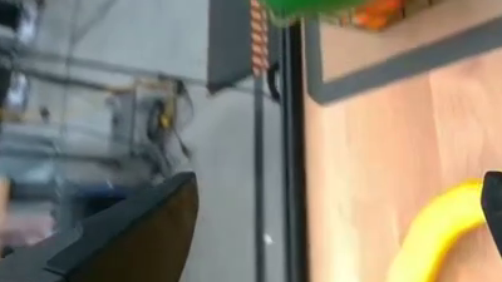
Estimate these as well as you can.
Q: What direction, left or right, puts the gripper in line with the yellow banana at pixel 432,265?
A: right
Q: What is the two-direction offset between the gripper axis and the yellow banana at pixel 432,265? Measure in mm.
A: right 80, down 148
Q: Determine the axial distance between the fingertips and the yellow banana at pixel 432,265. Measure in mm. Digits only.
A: 146
